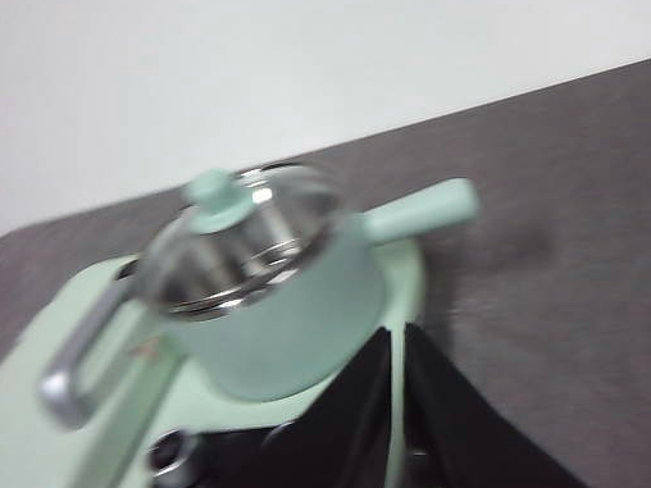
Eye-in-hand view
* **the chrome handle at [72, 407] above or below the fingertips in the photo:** below
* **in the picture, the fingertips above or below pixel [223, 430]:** above
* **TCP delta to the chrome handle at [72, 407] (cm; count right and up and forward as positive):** (-20.5, -18.1, 19.4)
